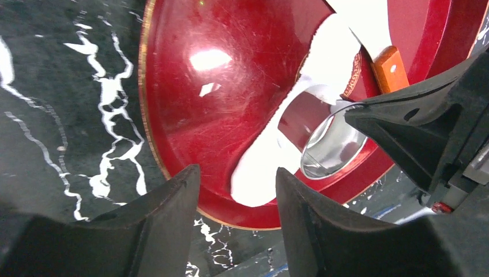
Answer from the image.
### To get to the red plate located at column 202, row 129, must the wooden handle move right or left in the picture?
left

### Would moving the gripper ahead by 4 cm leave its fingertips short of the wooden handle?
yes

### If someone slid the red plate located at column 202, row 129 over to the wooden handle, would it travel up or down in the frame?
up

